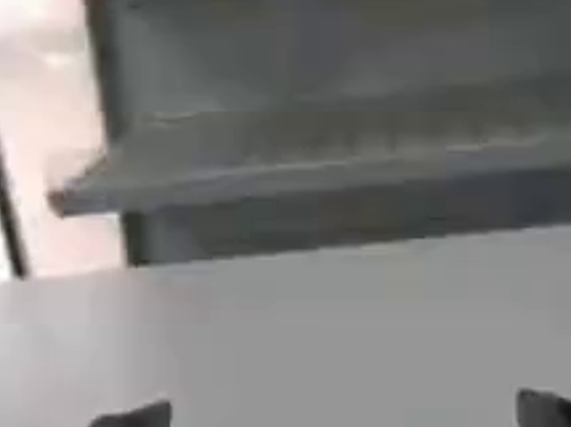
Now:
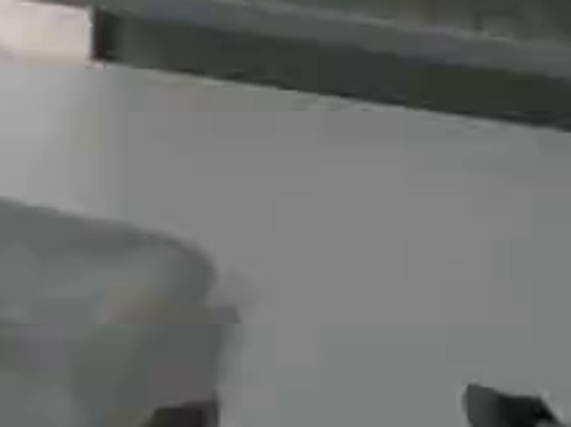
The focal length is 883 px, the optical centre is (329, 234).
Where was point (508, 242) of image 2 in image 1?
out of view
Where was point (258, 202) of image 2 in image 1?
[348, 349]
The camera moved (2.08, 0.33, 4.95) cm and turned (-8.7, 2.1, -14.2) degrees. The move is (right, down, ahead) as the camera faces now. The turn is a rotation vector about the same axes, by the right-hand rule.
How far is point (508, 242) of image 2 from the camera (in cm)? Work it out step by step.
Same point in image 1: out of view, so can't triangulate
Depth ≈ 41.3 cm
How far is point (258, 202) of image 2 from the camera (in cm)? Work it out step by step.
Same point in image 1: (348, 349)
Lens distortion: small
Corrected for the turn = (348, 349) rotated by (8.7, -2.1, 14.2) degrees = (304, 213)
Disparity in x = 304 - 258 = 46 px
Pixels from centre = 304 - 329 = -25 px
Depth = (focal length · move right - pixels from centre · move ahead) / disparity = (883 · 2.08 - (-25) · 4.95) / 46 = (1836.64 - (-123.75)) / 46 = 1960.39 / 46 = 42.6 cm
